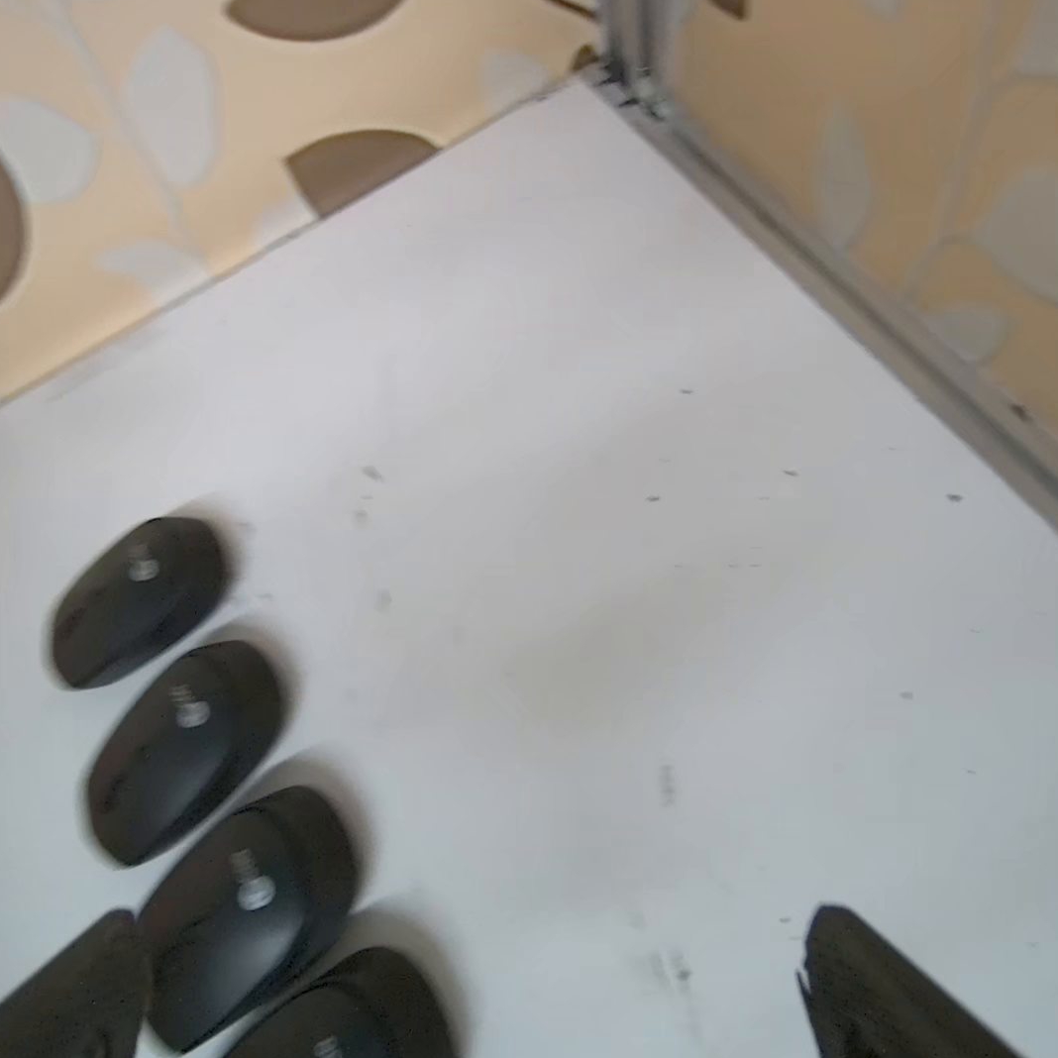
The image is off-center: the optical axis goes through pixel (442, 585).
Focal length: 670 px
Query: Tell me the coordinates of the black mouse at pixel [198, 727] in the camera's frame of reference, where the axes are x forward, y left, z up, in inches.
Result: (10.6, 4.2, -2.2)
